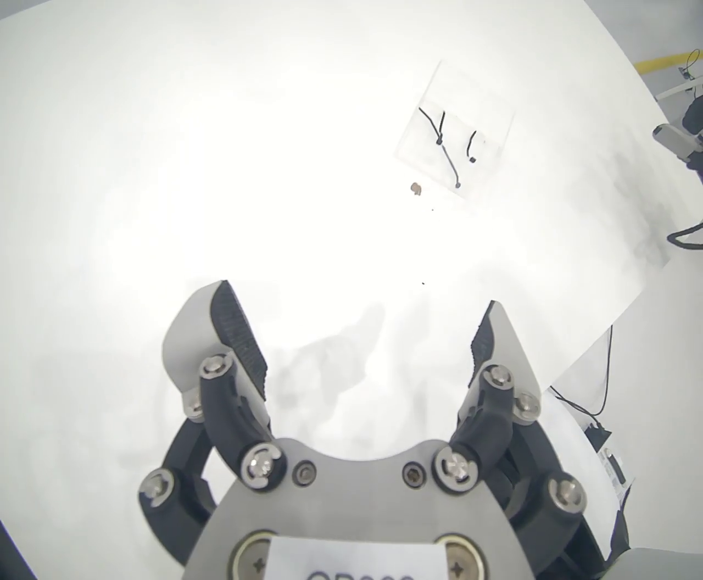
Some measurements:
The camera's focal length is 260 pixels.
the spot at <479, 421> range from camera	7.2 cm
nearer the camera, the spot at <551, 319> or the spot at <160, 369>	the spot at <160, 369>
Euclidean distance the spot at <314, 233> to the spot at <119, 477>	22.6 cm
the spot at <272, 42> or the spot at <119, 477> in front	the spot at <119, 477>
the spot at <353, 418> camera range	21.1 cm
